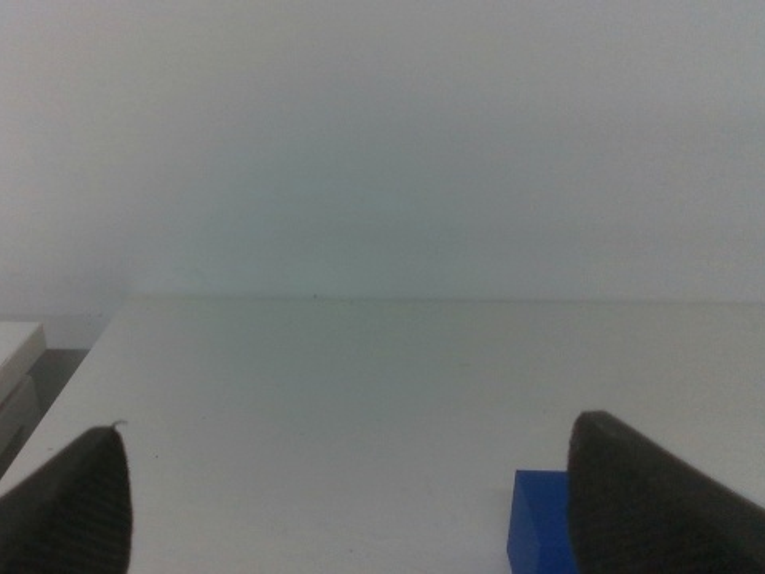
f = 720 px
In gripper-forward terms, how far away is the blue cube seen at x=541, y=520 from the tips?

Approximately 16.8 centimetres.

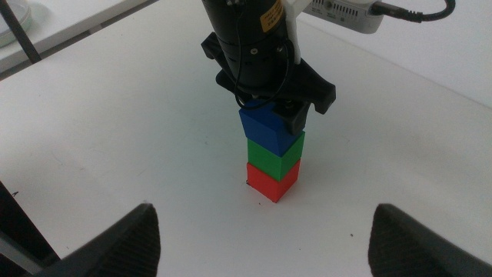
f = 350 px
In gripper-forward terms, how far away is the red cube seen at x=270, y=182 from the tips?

Approximately 29.1 centimetres.

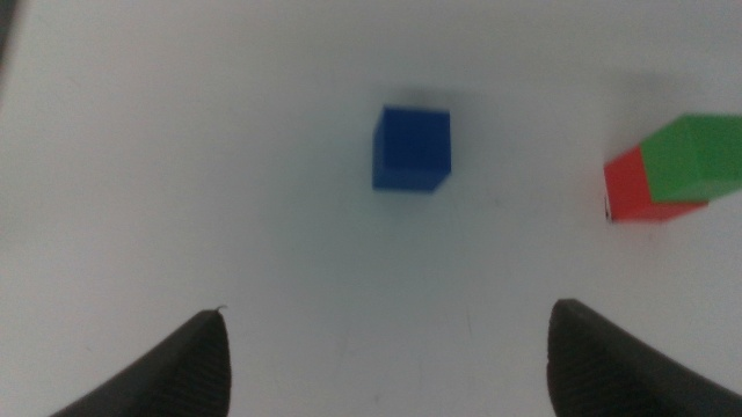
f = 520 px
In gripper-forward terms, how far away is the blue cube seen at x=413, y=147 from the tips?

Approximately 27.4 centimetres.

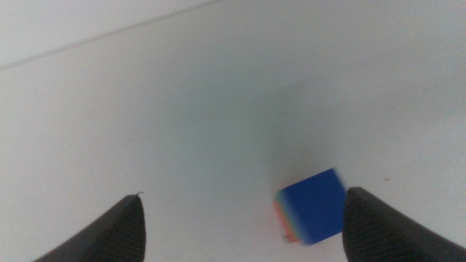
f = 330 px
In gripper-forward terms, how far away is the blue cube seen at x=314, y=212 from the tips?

Approximately 13.0 centimetres.

